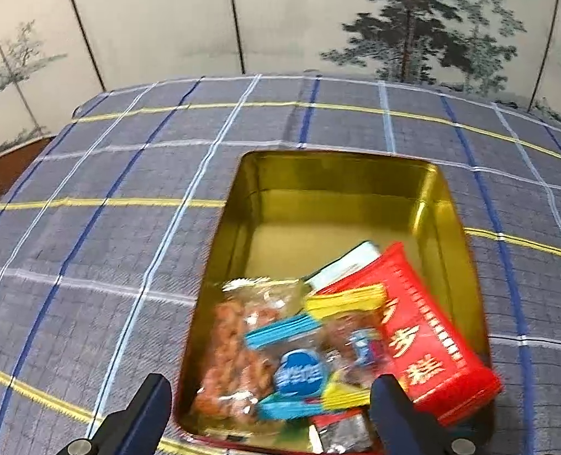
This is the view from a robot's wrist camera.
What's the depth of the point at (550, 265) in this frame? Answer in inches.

10.0in or so.

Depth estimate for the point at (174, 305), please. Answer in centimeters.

The depth is 24.9cm.

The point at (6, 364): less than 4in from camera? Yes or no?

No.

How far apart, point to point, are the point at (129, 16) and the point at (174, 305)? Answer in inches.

About 40.6in, straight-line.

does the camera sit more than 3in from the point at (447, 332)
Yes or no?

Yes.

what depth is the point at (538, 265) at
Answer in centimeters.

Depth: 25.5cm.

